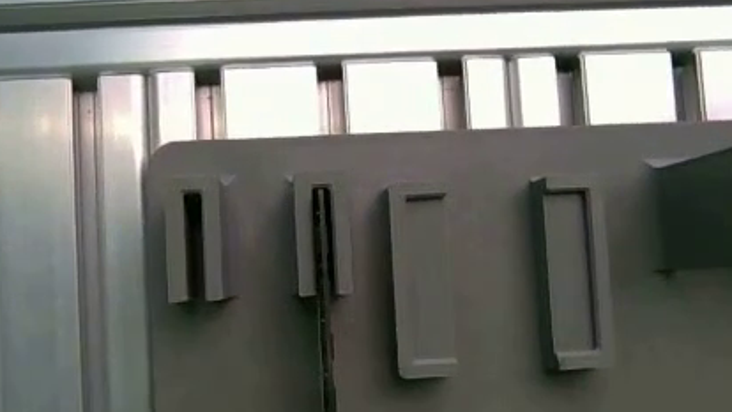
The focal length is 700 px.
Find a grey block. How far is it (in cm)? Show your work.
Location: (568, 207)
Endpoints: (566, 176), (579, 369)
Span in the image = √((579 − 566)² + (369 − 176)²) = 193 px
Actual span ≈ 5.7 cm
Depth = focal length × actual span ÷ span in the image = 700 × 5.7 ÷ 193 = 20.7 cm
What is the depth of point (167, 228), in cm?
19.4
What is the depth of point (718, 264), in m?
0.194
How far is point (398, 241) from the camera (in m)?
0.208
